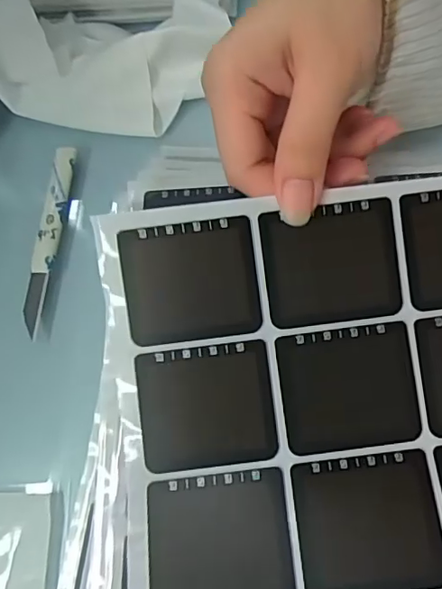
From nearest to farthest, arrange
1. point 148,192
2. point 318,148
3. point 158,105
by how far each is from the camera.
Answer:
1. point 318,148
2. point 148,192
3. point 158,105

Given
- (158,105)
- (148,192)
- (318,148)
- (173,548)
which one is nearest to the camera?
(318,148)

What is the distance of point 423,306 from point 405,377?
0.031 m

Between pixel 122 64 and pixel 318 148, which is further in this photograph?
pixel 122 64

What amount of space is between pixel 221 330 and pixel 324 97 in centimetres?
10.3

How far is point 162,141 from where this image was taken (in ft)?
0.974

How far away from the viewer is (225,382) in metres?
0.225

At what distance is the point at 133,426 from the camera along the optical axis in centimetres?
23.1

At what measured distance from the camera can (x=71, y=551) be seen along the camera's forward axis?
0.764 feet

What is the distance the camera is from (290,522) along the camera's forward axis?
0.217 meters

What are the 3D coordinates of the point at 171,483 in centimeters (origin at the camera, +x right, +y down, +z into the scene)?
(-2.0, 7.7, 22.6)

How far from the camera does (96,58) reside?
304 mm

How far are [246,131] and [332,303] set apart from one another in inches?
3.12

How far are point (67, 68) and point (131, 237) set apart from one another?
150 millimetres

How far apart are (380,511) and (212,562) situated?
0.227 ft

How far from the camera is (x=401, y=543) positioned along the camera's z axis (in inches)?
8.19

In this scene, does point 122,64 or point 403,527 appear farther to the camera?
point 122,64

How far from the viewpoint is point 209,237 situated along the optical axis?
8.69 inches

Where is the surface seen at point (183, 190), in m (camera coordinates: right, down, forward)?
(-0.019, -0.054, 0.273)

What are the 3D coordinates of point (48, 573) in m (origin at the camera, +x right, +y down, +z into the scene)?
(-0.071, 0.115, 0.235)

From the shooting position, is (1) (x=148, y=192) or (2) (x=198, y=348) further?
(1) (x=148, y=192)

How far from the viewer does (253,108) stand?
20.4 cm

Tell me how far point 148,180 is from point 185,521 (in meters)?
0.165
